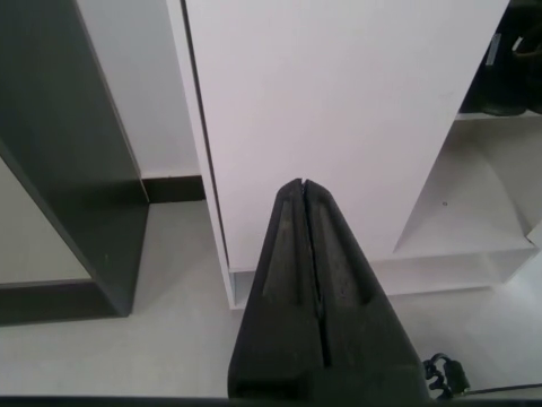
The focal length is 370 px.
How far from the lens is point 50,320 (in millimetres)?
553

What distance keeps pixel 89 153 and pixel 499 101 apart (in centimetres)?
49.2

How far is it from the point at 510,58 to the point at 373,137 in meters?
0.237

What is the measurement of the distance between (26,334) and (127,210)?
237 millimetres

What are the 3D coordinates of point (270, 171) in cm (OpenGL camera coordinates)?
(-0.1, 3.1, -36.1)

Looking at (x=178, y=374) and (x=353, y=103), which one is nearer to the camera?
(x=353, y=103)

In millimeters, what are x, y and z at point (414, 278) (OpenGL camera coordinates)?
(234, -122, -593)

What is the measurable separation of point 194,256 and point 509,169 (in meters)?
0.531

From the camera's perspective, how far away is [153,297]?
0.596 m

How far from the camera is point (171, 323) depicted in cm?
56.9

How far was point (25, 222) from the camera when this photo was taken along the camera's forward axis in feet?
1.249

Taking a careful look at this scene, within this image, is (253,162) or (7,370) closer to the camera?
(253,162)

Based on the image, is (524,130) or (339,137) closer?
(339,137)

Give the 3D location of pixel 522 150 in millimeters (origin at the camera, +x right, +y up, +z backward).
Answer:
(370, 77, -535)

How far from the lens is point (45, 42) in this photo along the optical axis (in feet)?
1.248

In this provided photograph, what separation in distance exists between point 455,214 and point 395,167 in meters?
0.233

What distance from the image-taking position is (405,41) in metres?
0.276

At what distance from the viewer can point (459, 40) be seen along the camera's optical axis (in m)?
0.279

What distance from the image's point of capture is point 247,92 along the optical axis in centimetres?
29.4

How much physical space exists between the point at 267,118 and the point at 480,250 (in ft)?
1.272

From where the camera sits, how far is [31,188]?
348 mm
